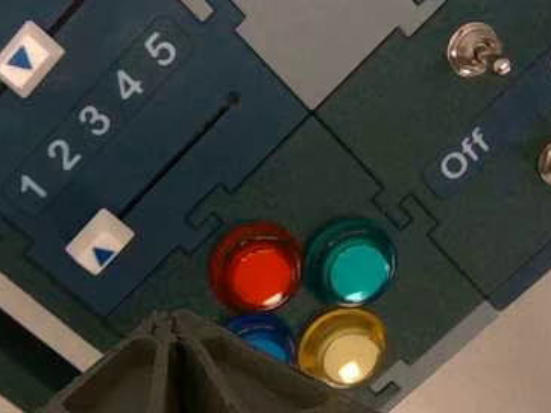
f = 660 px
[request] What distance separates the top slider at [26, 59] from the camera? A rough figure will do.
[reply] Around 19 centimeters.
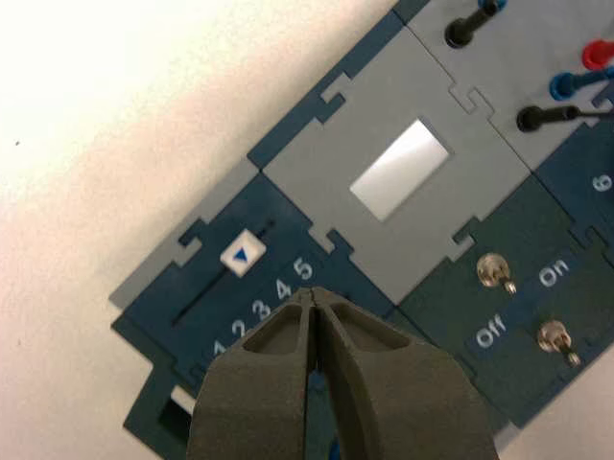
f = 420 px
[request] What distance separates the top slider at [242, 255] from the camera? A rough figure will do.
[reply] Around 20 centimeters.
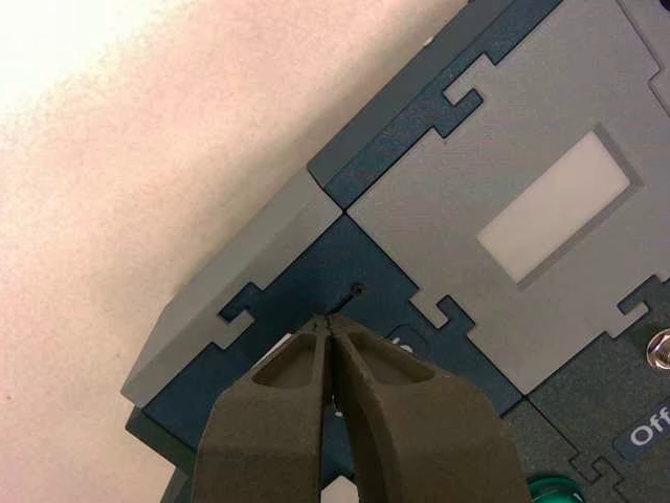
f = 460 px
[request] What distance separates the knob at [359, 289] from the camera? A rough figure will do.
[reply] Around 15 centimeters.
